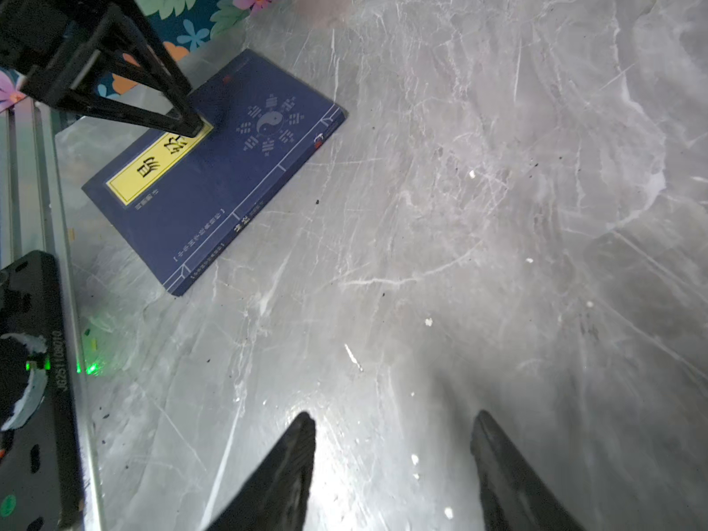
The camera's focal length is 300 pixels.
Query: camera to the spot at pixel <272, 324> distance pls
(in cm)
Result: about 20.8 centimetres
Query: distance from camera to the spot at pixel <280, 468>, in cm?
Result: about 8.3 centimetres
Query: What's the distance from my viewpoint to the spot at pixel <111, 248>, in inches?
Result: about 10.6 inches
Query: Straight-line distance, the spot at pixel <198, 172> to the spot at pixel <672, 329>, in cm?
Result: about 33.5 centimetres
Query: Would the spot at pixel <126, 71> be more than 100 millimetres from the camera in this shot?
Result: yep
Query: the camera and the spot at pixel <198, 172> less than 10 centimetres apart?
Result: nope
